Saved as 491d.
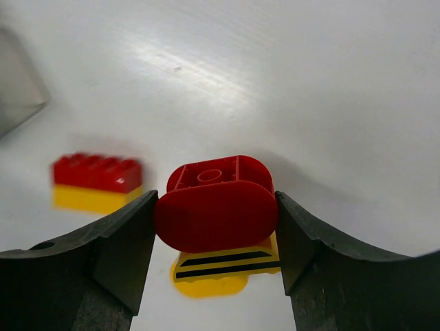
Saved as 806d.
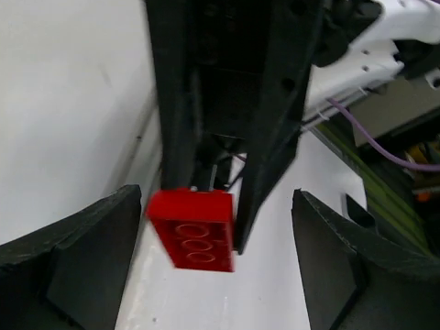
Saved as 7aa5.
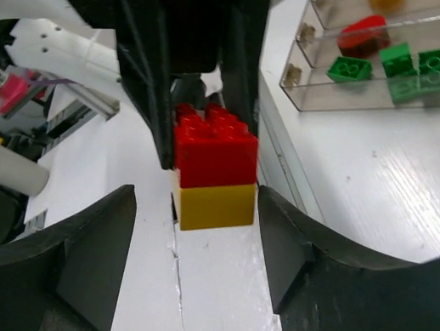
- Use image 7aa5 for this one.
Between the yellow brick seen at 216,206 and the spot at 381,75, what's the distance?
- 38.5 cm
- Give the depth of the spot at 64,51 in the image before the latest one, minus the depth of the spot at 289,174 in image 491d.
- 29.1 cm
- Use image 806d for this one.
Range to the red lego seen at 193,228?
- 14.9 cm
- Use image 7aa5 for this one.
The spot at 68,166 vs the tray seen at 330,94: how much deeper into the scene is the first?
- 38.4 cm
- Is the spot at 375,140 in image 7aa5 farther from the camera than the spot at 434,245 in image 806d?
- No
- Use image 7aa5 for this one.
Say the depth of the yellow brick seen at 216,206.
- 14.1 cm
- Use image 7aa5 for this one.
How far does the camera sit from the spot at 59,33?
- 41.1 cm
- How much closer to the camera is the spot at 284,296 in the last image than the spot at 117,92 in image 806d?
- 44.1 cm
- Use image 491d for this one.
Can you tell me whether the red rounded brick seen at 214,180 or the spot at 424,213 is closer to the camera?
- The red rounded brick seen at 214,180
